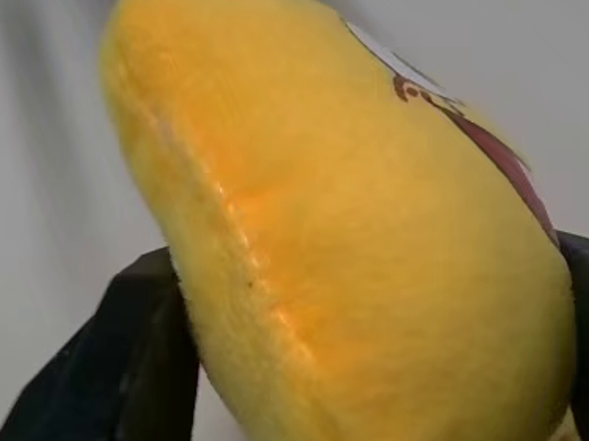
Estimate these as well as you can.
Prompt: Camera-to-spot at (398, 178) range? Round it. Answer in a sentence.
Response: The spot at (398, 178) sits about 7 centimeters away.

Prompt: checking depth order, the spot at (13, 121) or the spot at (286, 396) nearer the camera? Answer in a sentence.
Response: The spot at (286, 396) sits closer.

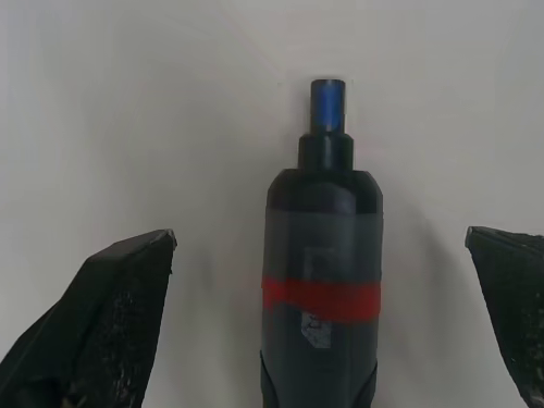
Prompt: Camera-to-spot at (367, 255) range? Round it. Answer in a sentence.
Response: The spot at (367, 255) sits about 12 centimeters away.

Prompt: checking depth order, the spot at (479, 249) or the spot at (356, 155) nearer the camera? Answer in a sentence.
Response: The spot at (479, 249) sits closer.

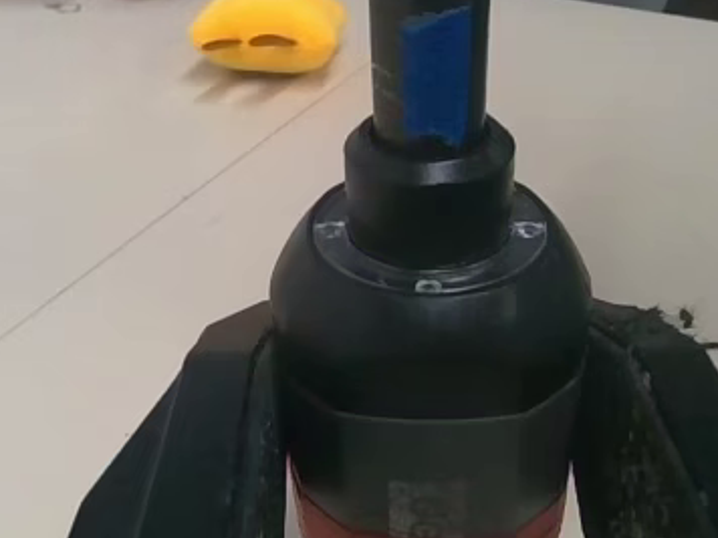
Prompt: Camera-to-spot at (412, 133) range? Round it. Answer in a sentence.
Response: The spot at (412, 133) sits about 7 centimeters away.

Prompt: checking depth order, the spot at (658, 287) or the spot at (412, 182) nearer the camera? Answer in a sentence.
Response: The spot at (412, 182) sits closer.

